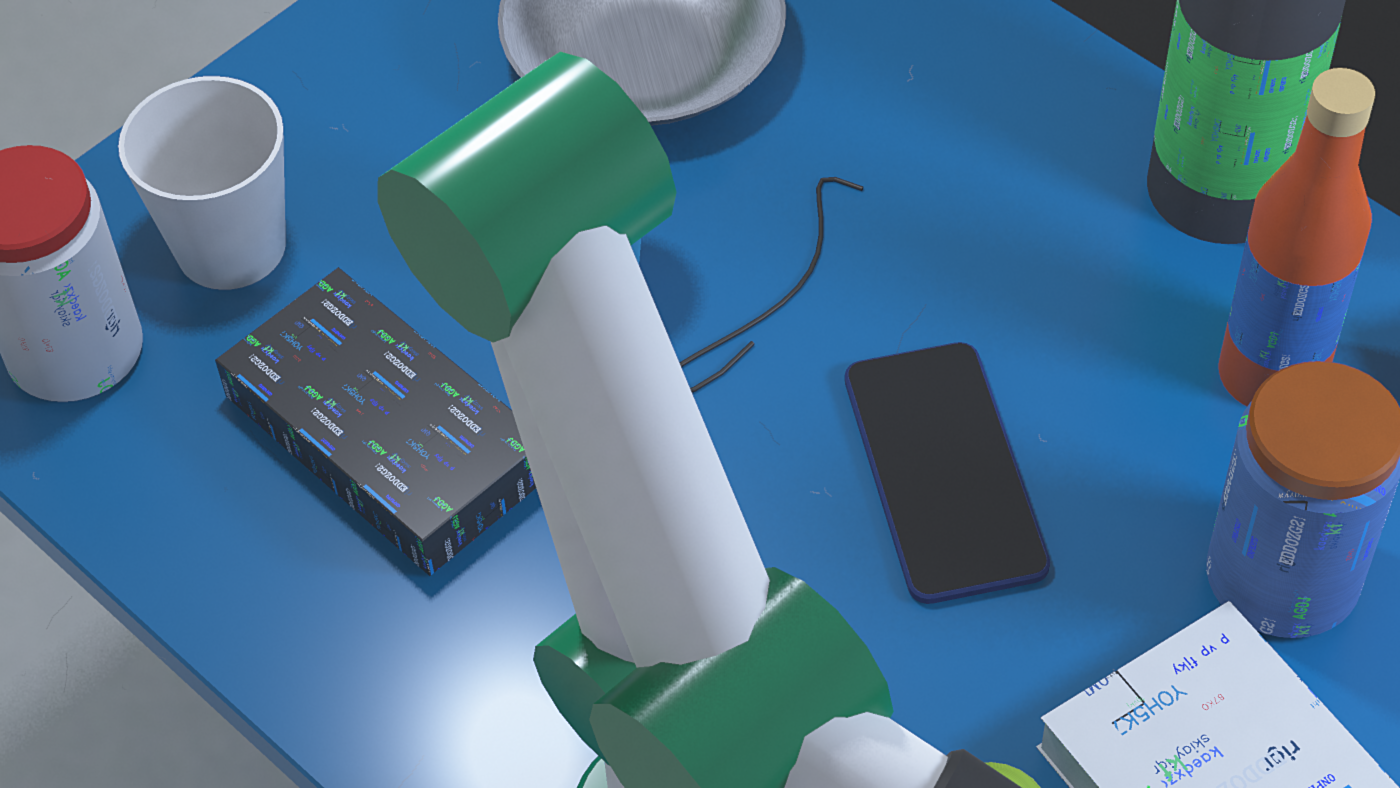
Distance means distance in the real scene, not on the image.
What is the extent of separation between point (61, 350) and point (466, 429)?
0.23 meters

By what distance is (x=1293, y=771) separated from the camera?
128.1 cm

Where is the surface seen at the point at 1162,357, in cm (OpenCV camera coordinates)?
(26.0, -2.1, 146.8)

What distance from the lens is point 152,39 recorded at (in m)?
2.54

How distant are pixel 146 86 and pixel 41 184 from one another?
3.794 feet

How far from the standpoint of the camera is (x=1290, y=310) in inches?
53.89

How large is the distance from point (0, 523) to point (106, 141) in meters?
0.73

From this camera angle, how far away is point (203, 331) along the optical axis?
149.8 centimetres

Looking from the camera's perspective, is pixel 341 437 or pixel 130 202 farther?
pixel 130 202

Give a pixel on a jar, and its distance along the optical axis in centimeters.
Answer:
(1305, 498), 125.9 centimeters

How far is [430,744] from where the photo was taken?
4.390 feet

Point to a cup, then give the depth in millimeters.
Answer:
[209, 158], 1521 millimeters

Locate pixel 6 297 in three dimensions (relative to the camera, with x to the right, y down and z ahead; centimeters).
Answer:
(-36.9, -5.1, 138.9)

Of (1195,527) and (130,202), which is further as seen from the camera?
(130,202)

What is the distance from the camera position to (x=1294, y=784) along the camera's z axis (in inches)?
50.25

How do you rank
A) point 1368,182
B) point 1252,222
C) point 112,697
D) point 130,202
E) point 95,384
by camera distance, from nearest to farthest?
point 1252,222
point 95,384
point 130,202
point 1368,182
point 112,697

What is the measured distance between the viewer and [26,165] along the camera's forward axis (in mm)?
1390

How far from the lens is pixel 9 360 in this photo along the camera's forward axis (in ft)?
4.75

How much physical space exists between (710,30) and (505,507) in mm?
370
